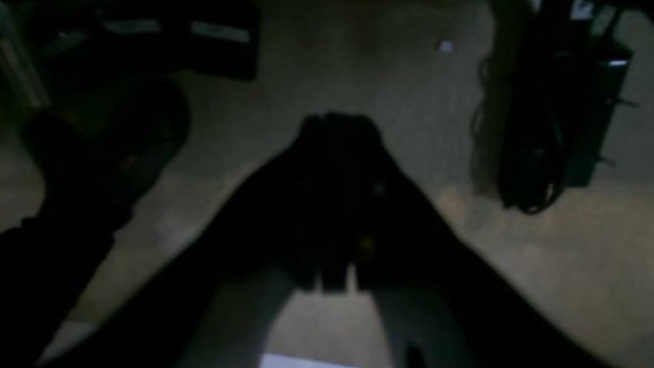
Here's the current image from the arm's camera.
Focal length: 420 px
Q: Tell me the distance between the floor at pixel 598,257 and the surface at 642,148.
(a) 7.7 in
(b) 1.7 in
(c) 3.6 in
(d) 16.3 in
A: a
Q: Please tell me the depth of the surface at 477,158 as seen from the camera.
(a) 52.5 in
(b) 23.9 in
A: b
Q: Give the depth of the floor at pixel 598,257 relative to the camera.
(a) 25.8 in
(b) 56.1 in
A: a
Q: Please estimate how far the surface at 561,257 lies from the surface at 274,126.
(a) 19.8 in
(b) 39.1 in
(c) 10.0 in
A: a
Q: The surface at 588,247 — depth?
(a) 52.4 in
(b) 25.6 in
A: b
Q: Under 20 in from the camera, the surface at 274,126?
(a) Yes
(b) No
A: b
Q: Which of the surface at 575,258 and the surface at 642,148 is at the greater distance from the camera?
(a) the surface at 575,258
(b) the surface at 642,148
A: a
